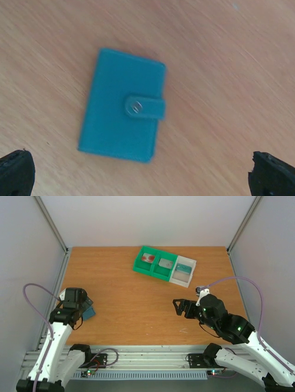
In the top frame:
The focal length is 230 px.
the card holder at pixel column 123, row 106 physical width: 8 cm.
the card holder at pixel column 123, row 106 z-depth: 23 cm.
